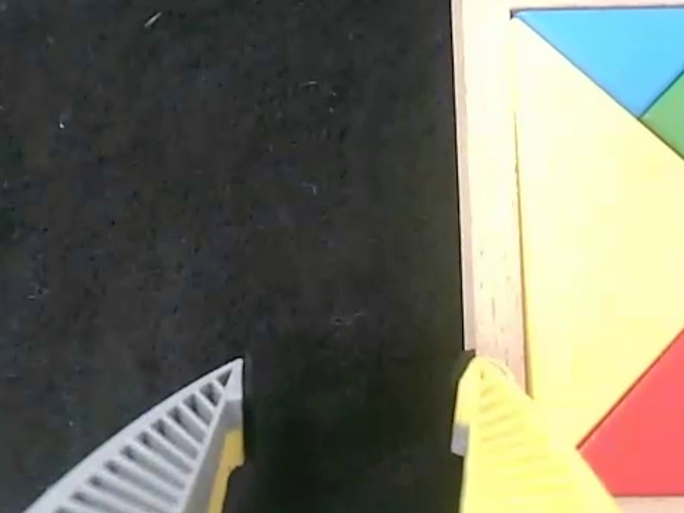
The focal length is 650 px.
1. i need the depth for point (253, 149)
The depth is 5.7 inches.
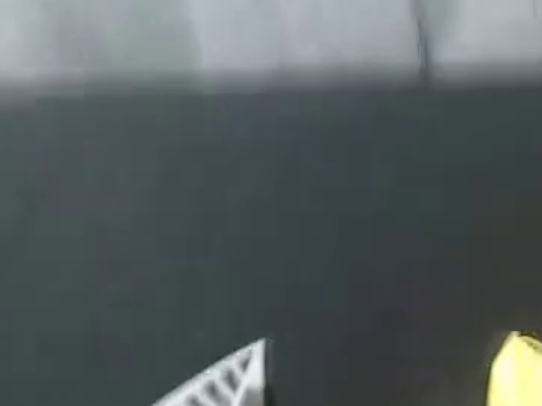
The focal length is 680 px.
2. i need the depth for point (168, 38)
The depth is 24.5 inches.
